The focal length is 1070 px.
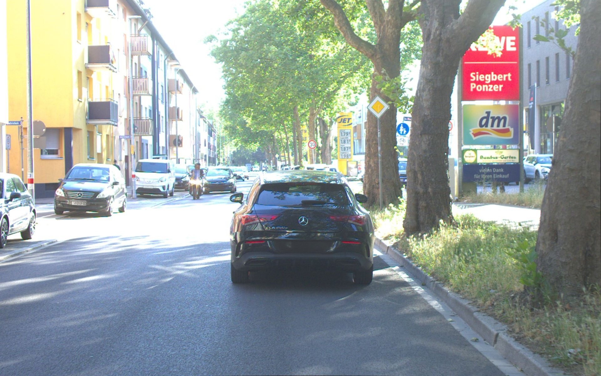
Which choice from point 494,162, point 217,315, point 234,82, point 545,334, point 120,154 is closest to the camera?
point 545,334

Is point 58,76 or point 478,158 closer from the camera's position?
point 478,158

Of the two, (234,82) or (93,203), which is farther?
(234,82)

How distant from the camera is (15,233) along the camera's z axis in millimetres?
21060

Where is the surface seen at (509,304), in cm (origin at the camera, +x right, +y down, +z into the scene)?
(195, 110, 990)

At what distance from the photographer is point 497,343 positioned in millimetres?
9068

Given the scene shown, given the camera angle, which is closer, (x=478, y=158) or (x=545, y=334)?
(x=545, y=334)

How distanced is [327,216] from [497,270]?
79.7 inches

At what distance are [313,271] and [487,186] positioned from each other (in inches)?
1010

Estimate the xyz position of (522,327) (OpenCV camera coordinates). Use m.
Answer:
(1.90, 1.20, 9.10)

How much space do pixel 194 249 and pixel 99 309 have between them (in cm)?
757

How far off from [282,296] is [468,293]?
213cm

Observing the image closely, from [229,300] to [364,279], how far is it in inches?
73.2

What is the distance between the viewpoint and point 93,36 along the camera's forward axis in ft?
176

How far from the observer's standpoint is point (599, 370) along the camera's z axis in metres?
7.21

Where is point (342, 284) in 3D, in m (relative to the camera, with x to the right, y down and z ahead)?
(0.56, 1.27, 13.68)

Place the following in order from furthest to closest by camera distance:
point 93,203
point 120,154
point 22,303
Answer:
point 120,154 > point 93,203 > point 22,303

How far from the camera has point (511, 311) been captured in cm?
958

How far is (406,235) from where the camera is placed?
1959 centimetres

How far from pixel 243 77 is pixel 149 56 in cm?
709

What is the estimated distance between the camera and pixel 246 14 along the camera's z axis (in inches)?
2735

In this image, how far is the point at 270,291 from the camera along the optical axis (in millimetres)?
12700

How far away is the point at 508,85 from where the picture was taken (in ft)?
122
